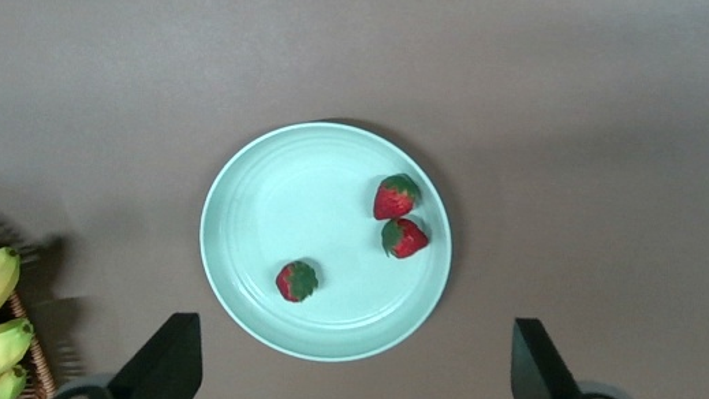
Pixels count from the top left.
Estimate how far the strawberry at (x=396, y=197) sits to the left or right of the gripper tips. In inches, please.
I'd say 0.6 inches right.

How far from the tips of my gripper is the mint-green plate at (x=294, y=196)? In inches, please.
10.8 inches away.

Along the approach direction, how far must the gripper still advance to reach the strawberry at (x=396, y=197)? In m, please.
Something like 0.233 meters.

